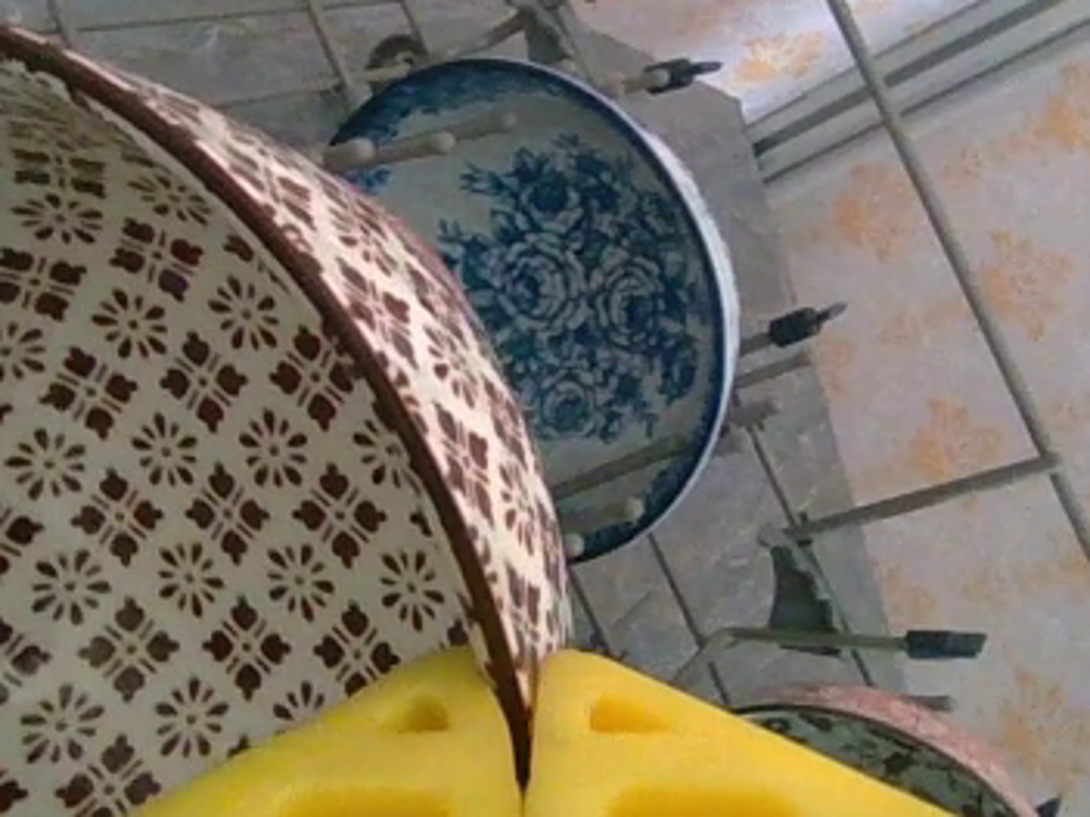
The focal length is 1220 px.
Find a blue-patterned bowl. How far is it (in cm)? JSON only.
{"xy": [579, 240], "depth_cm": 31.5}
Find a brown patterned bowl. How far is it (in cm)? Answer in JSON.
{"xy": [7, 439], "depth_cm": 15.8}
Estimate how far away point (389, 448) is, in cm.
14.5
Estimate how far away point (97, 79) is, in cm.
9.3
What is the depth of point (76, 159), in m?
0.13
